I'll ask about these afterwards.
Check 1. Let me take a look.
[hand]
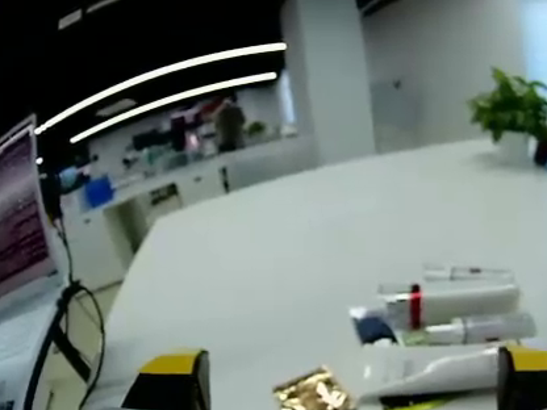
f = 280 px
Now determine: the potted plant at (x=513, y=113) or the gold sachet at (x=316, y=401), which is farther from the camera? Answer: the potted plant
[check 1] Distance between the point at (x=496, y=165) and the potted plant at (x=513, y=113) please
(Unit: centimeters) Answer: 21.7 centimetres
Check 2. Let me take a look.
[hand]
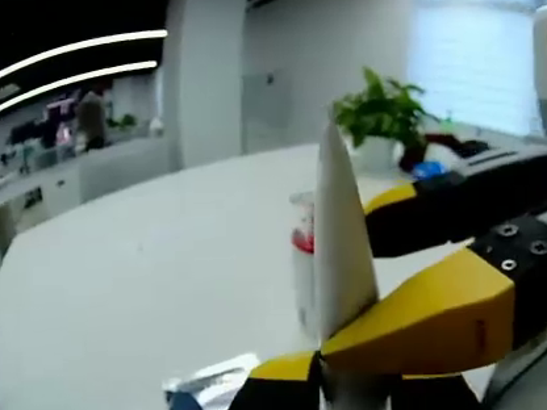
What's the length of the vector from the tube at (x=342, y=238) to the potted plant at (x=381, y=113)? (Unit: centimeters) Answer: 97.2 centimetres
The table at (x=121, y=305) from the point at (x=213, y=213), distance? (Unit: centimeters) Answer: 34.3 centimetres
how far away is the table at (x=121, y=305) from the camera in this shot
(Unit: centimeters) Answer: 37.7 centimetres
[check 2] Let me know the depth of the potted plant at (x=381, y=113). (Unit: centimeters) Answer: 91.1 centimetres
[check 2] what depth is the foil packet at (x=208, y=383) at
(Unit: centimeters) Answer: 24.8 centimetres
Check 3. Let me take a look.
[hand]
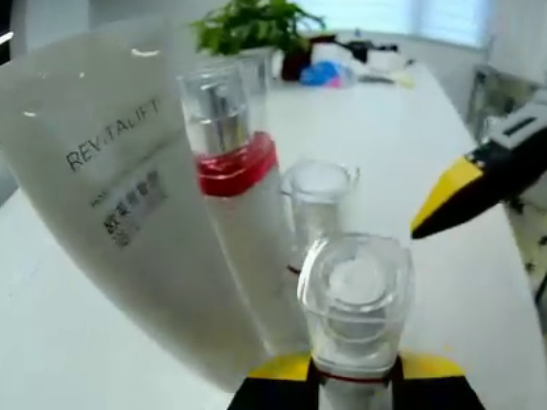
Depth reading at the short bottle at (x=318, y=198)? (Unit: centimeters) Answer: 9.7 centimetres
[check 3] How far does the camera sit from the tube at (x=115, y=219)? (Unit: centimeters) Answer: 6.1 centimetres
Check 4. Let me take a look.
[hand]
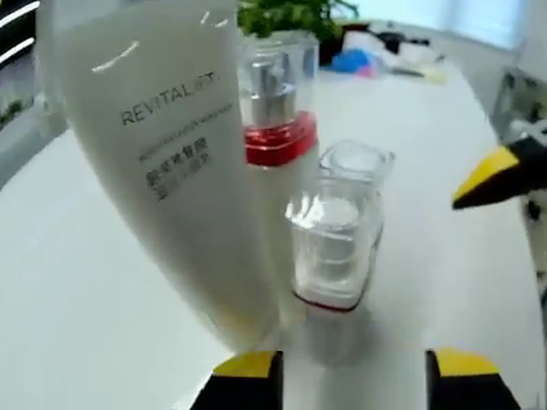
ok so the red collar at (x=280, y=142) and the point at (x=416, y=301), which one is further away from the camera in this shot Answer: the point at (x=416, y=301)
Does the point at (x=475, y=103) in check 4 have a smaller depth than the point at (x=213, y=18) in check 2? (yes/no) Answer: yes
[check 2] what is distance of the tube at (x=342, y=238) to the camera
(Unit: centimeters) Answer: 7.4 centimetres
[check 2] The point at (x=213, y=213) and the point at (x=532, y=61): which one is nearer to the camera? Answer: the point at (x=213, y=213)
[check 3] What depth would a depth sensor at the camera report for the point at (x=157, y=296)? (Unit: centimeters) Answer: 7.4 centimetres
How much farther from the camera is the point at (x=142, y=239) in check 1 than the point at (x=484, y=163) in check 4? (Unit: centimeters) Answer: 296.3 centimetres
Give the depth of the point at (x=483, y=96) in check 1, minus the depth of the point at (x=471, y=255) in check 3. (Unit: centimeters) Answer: 60.0 centimetres
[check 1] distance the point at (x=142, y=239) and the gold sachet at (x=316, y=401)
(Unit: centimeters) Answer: 330.9 centimetres
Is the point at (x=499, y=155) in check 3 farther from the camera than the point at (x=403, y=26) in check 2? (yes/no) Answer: no
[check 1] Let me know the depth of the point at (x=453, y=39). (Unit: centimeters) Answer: 196.0 centimetres
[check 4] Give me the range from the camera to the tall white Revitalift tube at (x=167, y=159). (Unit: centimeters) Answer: 6.9 centimetres
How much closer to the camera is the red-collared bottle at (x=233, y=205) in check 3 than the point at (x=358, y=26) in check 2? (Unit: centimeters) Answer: 205.5 centimetres
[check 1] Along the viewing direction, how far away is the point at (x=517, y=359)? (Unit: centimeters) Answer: 6.0 centimetres
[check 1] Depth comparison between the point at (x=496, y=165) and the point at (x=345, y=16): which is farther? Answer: the point at (x=345, y=16)
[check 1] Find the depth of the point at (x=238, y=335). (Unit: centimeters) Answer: 33.6 centimetres
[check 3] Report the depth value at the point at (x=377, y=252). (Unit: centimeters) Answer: 6.6 centimetres
